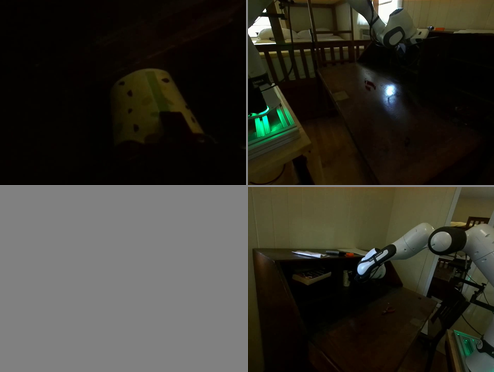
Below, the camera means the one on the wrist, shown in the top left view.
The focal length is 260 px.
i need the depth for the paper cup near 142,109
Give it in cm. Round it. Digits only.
17
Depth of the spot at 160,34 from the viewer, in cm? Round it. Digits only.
19
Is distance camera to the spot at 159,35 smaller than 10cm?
Nope.
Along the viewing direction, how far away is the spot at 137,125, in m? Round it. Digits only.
0.17
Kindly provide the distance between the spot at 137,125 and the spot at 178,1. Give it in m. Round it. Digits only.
0.09
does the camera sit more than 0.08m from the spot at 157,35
Yep.
